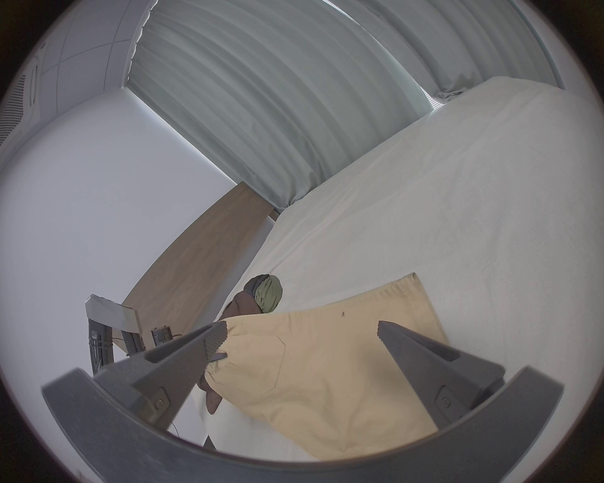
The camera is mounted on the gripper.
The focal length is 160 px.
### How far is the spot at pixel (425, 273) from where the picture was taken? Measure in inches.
Around 8.6 in.

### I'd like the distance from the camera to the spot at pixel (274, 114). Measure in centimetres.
Around 94.8 cm.

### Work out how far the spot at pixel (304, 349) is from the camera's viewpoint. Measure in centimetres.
Around 27.5 cm.

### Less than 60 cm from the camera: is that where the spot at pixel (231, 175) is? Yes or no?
No.

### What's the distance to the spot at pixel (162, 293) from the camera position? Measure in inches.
Around 28.1 in.

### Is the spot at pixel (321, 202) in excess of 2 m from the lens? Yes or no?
No.

